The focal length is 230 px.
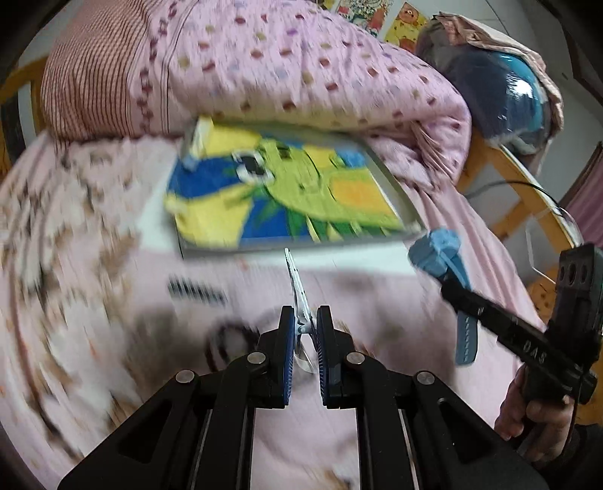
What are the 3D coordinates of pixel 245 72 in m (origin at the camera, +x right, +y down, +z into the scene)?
(-0.080, -0.255, 0.244)

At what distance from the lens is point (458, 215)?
44.4 cm

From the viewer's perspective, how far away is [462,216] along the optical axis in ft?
1.44

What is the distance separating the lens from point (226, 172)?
305mm

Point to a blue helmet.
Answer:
[508,94]

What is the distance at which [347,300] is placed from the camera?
0.831ft

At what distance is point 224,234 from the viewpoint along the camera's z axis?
0.25m

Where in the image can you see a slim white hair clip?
(296, 285)

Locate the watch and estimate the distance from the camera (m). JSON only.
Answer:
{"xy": [438, 252], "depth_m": 0.149}

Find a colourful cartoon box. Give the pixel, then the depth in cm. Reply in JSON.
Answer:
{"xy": [283, 188], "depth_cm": 32.1}

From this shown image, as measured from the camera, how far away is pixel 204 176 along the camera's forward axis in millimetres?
286

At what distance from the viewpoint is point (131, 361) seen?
0.14m

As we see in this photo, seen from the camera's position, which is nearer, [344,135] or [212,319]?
[212,319]

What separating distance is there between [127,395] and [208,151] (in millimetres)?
339

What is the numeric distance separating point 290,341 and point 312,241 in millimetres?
168

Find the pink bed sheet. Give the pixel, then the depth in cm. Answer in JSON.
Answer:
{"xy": [113, 301], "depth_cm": 15.9}

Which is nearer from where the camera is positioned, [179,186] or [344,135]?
[179,186]

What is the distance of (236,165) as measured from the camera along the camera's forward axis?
1.049 feet

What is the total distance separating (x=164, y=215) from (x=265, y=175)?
0.16m

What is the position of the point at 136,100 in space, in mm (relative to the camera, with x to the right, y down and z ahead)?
(-241, -223, 214)

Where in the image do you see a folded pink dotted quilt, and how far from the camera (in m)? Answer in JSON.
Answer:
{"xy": [301, 67], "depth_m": 0.264}

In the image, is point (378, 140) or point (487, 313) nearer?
point (487, 313)

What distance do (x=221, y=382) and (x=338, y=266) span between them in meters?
0.23
